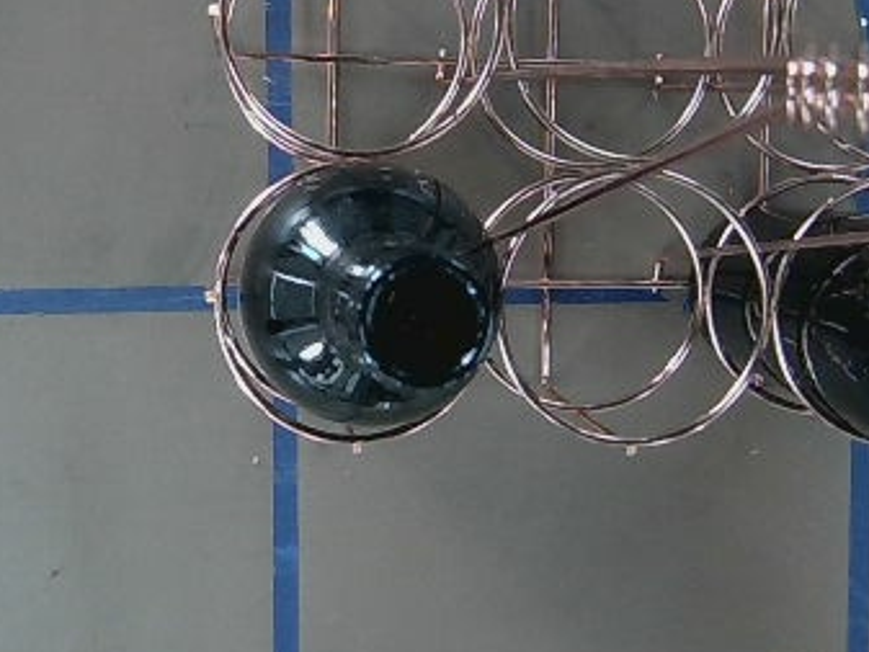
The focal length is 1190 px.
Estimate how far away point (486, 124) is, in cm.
47.4
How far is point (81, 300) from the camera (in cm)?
47.0
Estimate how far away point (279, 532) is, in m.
0.478
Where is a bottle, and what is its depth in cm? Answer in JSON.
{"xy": [406, 341], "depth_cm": 22.1}
